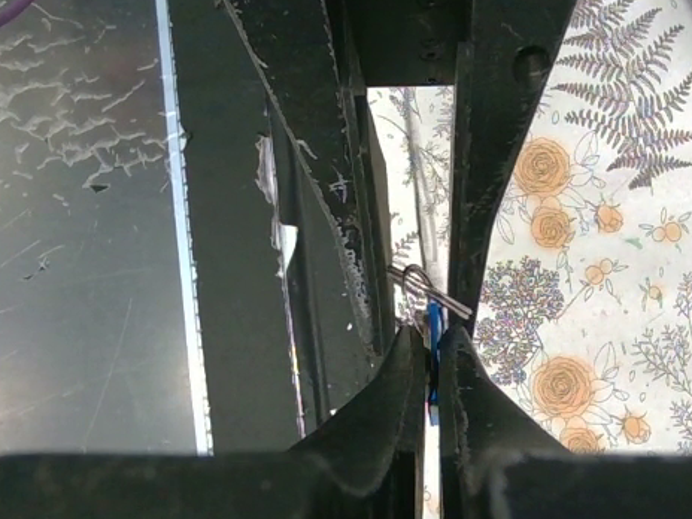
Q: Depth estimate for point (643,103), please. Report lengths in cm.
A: about 41.2 cm
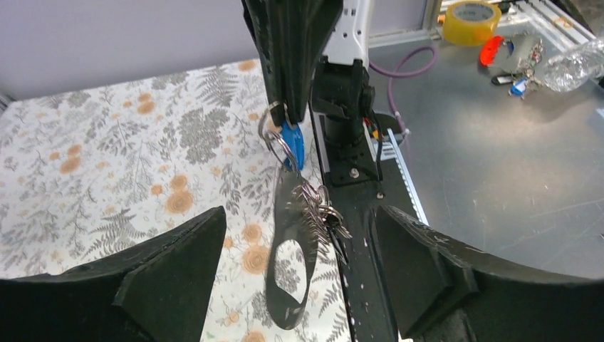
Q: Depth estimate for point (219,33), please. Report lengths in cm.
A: about 68.5 cm
